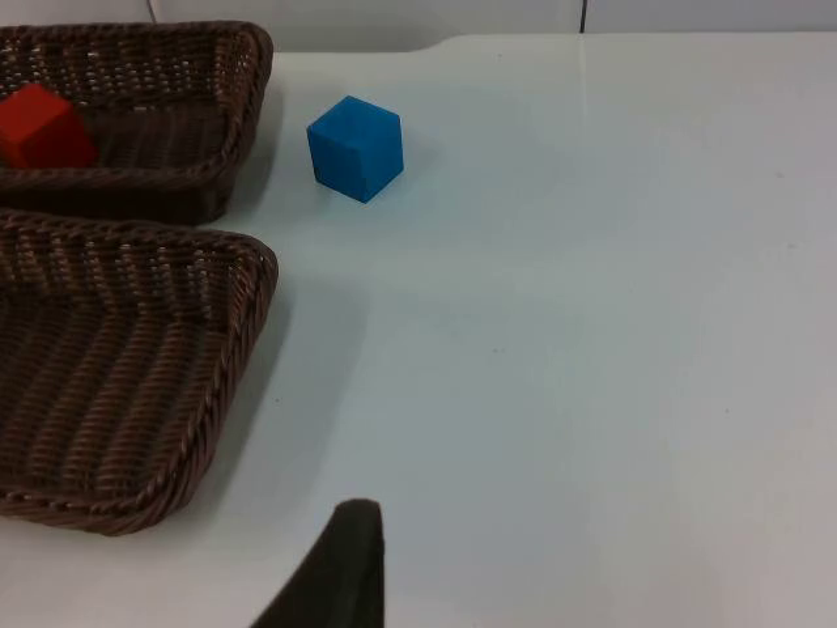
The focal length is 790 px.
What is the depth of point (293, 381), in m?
0.484
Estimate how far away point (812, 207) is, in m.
0.558
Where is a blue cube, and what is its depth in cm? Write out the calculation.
Location: (356, 138)
Opposite edges: (307, 128), (401, 167)
Size in the image = √((401 - 307)² + (167 - 128)²) = 102 px
True size ≈ 7.6 cm
Distance from the camera = focal length · true size / size in the image = 790 · 7.6 / 102 = 58.9 cm
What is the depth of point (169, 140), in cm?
62.0
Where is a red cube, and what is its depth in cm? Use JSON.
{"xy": [42, 131], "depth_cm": 55.8}
